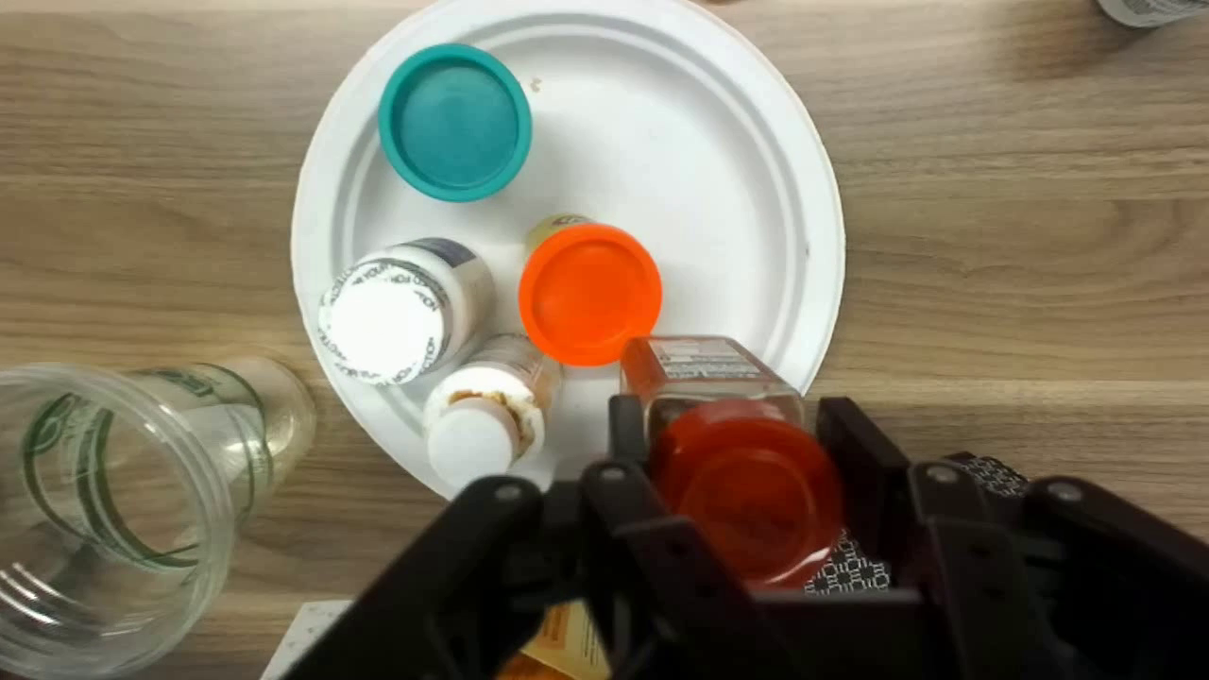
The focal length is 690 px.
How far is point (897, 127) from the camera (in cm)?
28.2
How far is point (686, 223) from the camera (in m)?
0.290
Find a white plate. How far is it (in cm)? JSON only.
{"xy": [677, 152], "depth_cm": 28.3}
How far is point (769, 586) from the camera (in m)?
0.145
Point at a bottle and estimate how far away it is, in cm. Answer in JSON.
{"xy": [488, 404], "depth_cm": 21.7}
